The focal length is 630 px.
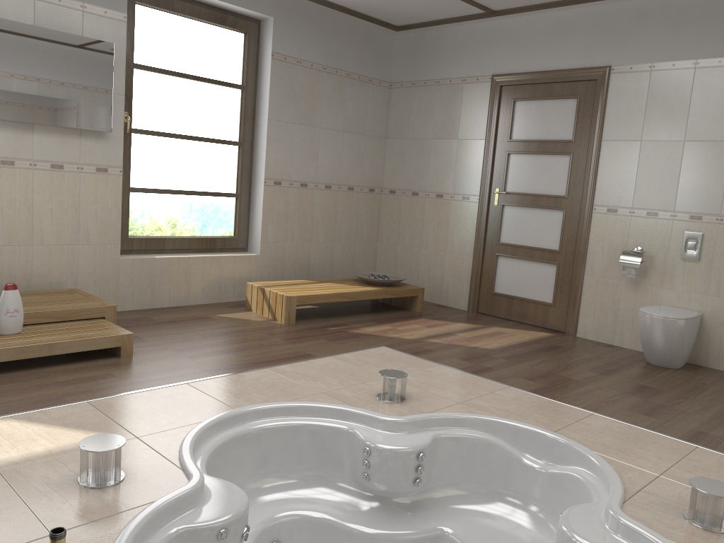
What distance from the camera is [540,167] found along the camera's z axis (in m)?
5.29

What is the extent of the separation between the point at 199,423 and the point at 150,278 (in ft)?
8.01

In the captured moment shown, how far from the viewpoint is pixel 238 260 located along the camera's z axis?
5.38 metres

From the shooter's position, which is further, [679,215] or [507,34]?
[507,34]

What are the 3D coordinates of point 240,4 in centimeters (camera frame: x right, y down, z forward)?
(-97, -214, 503)

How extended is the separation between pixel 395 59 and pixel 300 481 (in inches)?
183

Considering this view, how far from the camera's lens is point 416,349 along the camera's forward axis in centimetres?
427

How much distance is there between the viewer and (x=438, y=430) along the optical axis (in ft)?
9.77

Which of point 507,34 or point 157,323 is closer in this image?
point 157,323

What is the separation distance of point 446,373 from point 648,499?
60.8 inches

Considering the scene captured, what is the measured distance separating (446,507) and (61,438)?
66.8 inches

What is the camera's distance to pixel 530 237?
212 inches

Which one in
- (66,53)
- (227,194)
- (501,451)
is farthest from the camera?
(227,194)

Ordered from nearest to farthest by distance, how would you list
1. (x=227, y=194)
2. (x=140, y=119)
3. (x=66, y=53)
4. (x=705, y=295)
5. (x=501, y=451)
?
1. (x=501, y=451)
2. (x=66, y=53)
3. (x=705, y=295)
4. (x=140, y=119)
5. (x=227, y=194)

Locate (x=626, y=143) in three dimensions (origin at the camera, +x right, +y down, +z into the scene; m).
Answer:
(2.01, -0.97, 4.75)

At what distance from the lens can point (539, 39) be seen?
5225mm

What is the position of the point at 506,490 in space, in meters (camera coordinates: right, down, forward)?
(0.68, 1.03, 2.95)

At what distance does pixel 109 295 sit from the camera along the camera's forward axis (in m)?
4.62

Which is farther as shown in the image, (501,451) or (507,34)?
(507,34)

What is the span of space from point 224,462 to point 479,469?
3.91 ft

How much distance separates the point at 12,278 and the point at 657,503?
3.94 m

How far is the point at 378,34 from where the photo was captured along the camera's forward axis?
242 inches

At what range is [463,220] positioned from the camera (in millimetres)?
5827
